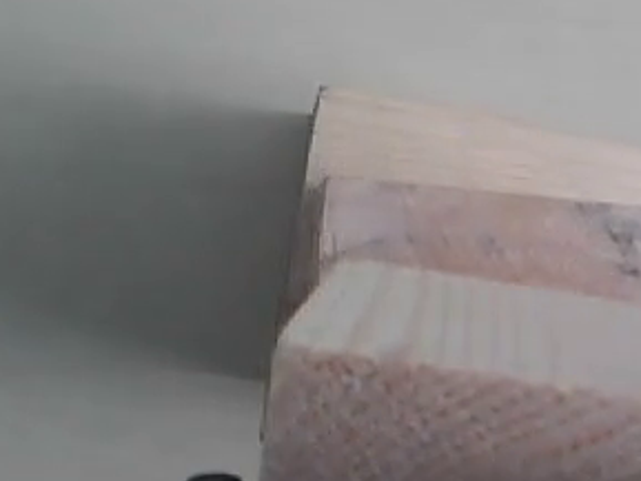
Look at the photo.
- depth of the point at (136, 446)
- About 31.9 centimetres
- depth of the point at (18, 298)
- About 31.6 centimetres
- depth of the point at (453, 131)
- About 23.5 centimetres
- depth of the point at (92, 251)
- About 31.6 centimetres
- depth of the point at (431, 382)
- About 10.4 centimetres
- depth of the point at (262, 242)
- About 31.8 centimetres
